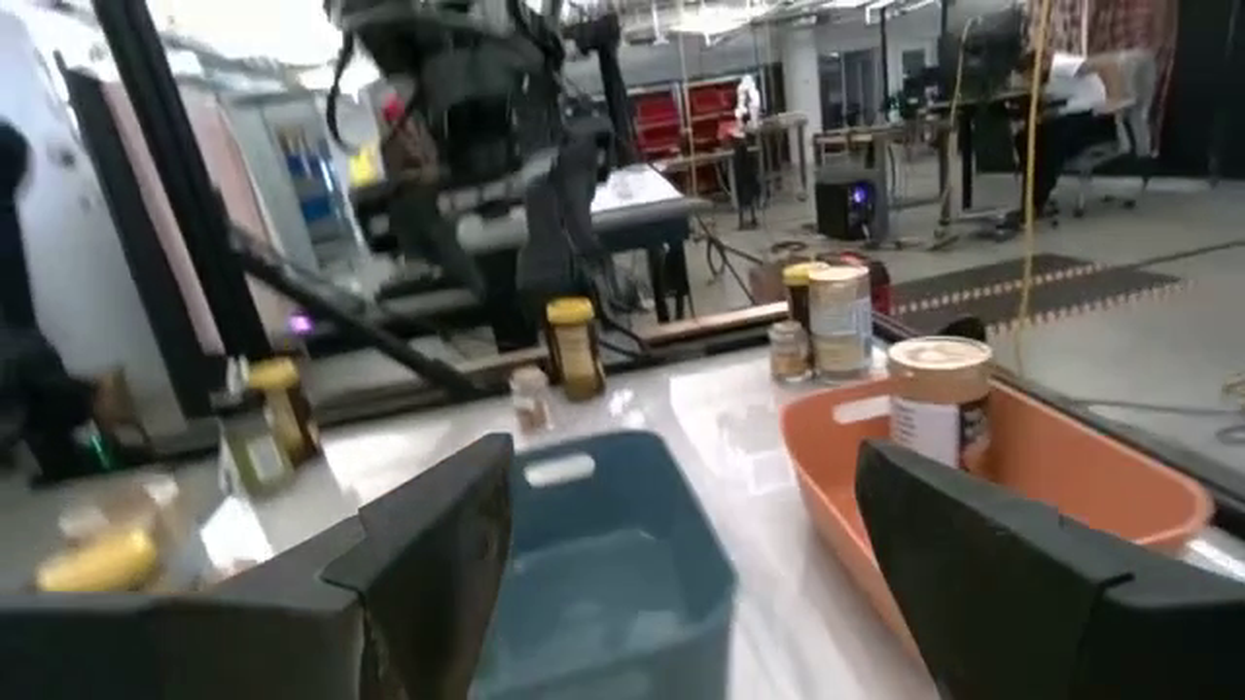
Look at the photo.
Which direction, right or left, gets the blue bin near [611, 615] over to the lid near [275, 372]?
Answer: Left.
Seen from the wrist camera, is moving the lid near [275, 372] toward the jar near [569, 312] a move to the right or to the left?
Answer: Right.
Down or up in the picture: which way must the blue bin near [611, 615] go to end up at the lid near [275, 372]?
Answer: Up.
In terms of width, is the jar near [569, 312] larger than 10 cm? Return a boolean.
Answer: False
